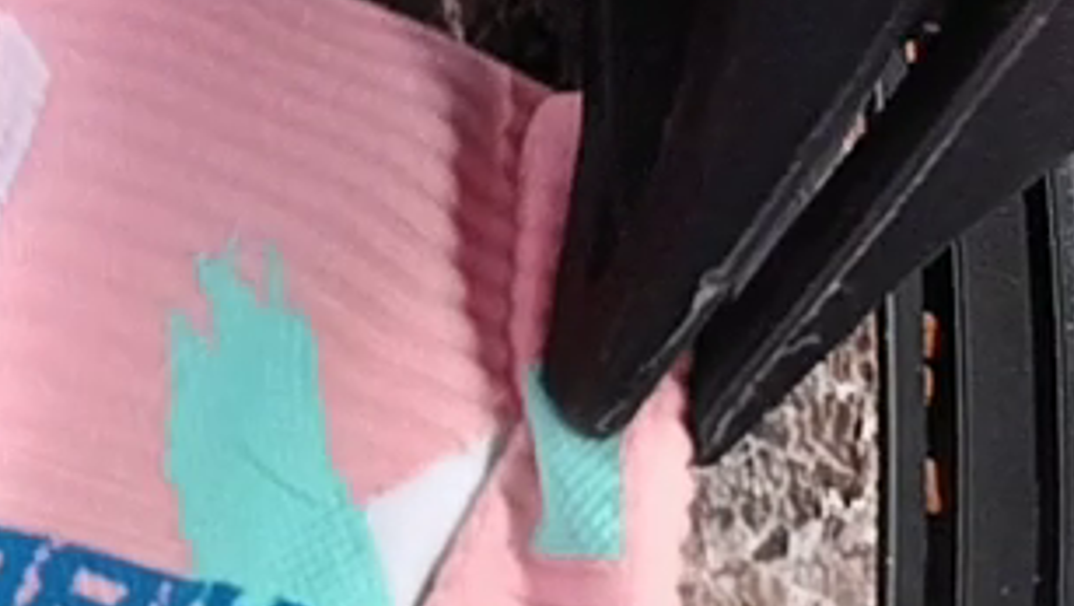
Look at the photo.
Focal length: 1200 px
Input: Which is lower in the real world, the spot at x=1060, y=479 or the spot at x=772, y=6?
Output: The spot at x=1060, y=479.
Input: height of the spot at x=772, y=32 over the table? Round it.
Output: 5 centimetres.
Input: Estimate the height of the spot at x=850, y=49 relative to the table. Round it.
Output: 6 centimetres.
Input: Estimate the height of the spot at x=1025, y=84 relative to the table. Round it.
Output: 6 centimetres.
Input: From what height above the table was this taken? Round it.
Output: 13 centimetres.
